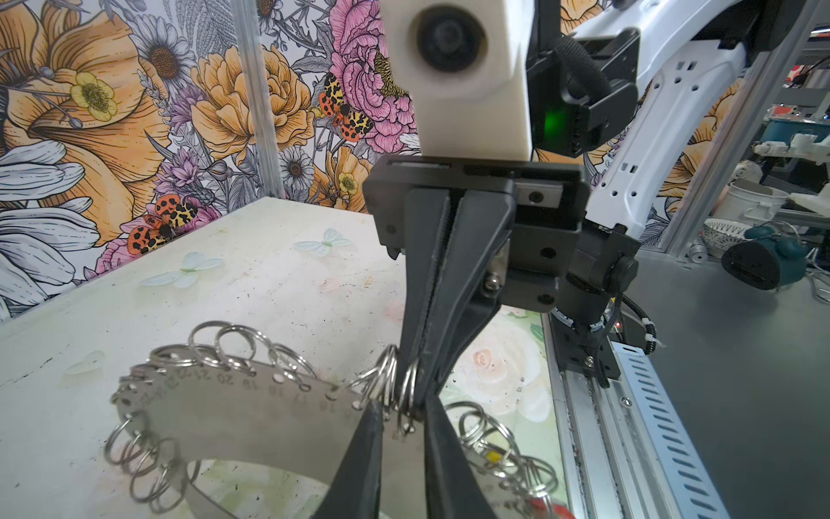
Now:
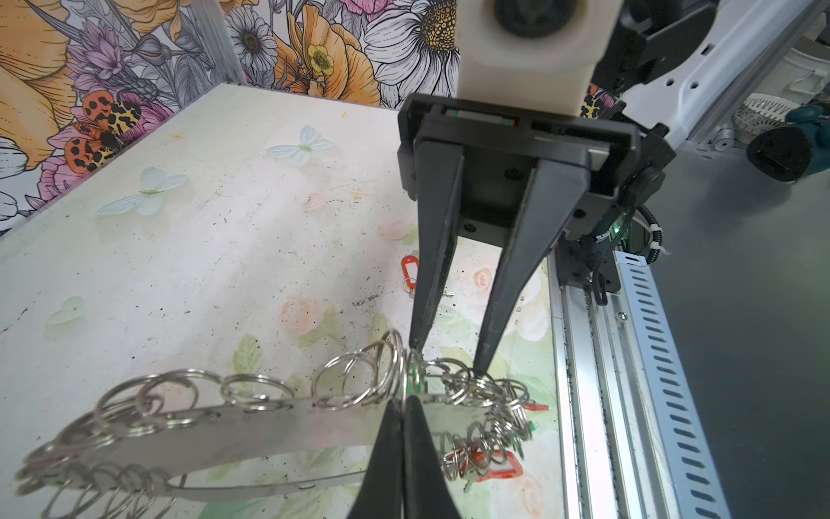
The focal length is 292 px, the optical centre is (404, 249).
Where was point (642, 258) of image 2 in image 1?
[640, 350]
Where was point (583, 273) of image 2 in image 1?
[581, 358]
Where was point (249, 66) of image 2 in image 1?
[290, 186]
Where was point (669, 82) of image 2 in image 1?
[614, 193]
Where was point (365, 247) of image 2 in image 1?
[372, 324]
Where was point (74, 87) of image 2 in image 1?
[155, 189]
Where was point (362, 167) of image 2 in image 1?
[374, 260]
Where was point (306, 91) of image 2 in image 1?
[333, 205]
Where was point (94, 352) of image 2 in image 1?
[99, 402]
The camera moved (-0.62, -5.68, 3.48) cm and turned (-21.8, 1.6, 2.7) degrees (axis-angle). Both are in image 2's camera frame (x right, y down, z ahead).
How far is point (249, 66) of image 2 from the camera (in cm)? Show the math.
Same point in image 1: (290, 186)
Lens distortion: small, but non-square pixels can throw off triangulation
Depth: about 70.9 cm
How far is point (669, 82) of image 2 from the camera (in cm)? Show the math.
Same point in image 1: (614, 193)
Lens distortion: small, but non-square pixels can throw off triangulation
Depth: about 27.7 cm
